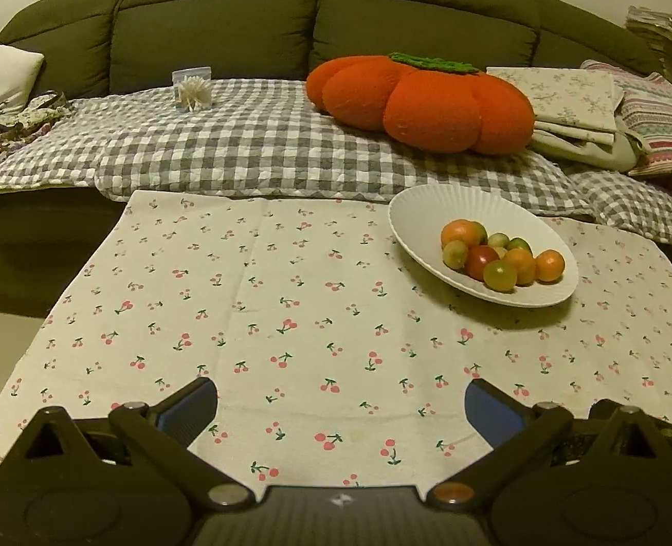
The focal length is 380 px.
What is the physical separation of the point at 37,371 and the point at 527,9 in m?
1.198

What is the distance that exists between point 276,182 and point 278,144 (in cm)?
5.6

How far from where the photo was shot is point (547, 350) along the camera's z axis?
0.293m

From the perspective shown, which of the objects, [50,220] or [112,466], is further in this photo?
[50,220]

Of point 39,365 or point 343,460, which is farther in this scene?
point 39,365

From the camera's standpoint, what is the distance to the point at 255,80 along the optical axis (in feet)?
2.575

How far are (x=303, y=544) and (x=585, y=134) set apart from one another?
75.6cm

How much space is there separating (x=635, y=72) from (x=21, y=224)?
155.2 centimetres

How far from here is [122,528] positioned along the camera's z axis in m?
0.044

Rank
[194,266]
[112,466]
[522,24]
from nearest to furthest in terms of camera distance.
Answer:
[112,466] < [194,266] < [522,24]

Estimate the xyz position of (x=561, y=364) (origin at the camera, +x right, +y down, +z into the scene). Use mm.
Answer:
(194, 76, 281)

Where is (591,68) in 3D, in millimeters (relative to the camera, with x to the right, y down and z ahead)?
(605, -500, 669)

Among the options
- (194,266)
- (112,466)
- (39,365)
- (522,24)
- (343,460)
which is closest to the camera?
(112,466)

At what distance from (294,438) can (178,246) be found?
0.811 feet

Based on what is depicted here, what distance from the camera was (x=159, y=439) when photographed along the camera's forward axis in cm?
7.5

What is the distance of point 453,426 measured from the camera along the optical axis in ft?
0.773

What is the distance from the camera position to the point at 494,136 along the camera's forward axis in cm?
45.4

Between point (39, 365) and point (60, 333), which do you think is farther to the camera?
point (60, 333)

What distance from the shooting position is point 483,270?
34.2 cm

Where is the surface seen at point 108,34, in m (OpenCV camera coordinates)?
(-0.640, -0.682, 0.784)

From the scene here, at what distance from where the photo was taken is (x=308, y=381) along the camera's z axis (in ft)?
0.867

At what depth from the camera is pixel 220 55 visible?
0.809 m

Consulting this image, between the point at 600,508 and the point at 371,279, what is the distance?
0.309 metres
